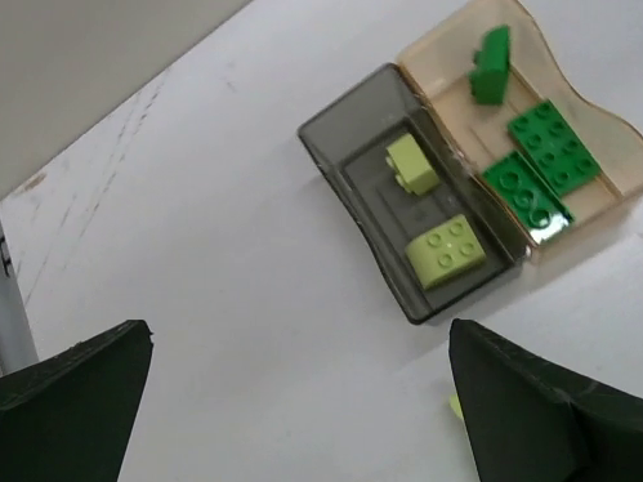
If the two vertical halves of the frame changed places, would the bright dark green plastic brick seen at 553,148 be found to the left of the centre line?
yes
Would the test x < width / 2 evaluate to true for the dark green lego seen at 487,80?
no
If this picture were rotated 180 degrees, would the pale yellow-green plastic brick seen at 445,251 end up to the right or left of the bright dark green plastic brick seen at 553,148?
right
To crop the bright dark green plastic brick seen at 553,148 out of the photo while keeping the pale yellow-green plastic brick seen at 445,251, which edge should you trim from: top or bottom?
top
